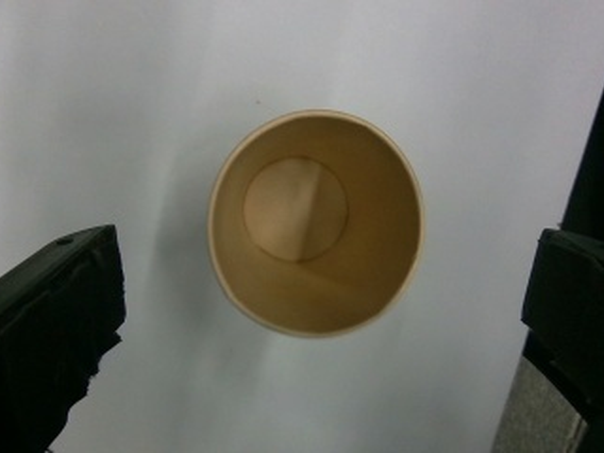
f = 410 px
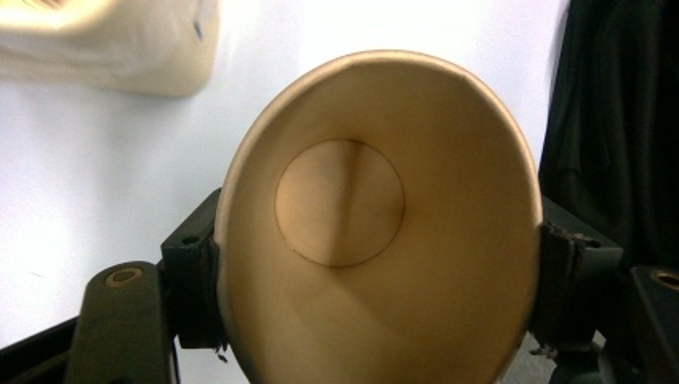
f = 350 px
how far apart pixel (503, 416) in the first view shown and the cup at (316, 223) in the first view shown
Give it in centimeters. My estimate is 16.2 centimetres.
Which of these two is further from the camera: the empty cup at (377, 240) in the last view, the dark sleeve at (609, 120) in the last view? The dark sleeve is the farther one.
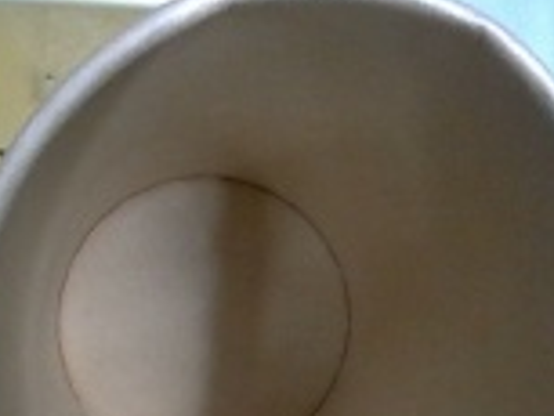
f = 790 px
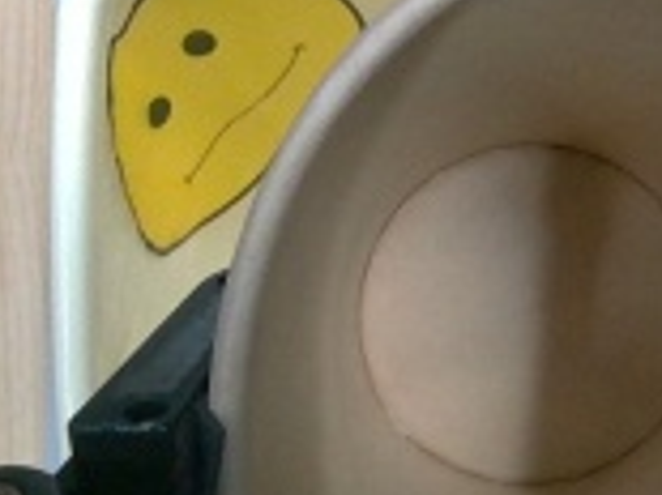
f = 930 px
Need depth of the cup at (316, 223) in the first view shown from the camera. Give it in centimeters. Somewhere near 21.2 centimetres.
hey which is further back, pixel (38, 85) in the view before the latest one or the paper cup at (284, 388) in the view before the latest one Probably pixel (38, 85) in the view before the latest one.
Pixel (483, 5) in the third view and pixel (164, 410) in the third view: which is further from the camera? It would be pixel (483, 5) in the third view.
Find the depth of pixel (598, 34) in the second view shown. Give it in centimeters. I'd say 27.1 centimetres.
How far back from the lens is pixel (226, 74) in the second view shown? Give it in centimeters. I'd estimate 26.2 centimetres.
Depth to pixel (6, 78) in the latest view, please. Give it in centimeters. The depth is 39.7 centimetres.
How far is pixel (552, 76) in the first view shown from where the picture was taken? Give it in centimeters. That's 22.2 centimetres.
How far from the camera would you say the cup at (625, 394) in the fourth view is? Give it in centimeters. The cup at (625, 394) in the fourth view sits about 12.9 centimetres away.
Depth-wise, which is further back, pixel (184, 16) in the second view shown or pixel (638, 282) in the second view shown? Pixel (184, 16) in the second view shown, I'd say.
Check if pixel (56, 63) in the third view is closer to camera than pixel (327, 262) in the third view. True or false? false
